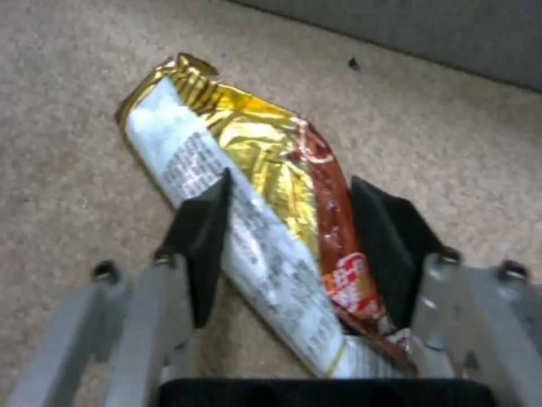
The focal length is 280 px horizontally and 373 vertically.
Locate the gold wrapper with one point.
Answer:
(248, 226)

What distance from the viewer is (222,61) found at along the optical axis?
0.962ft
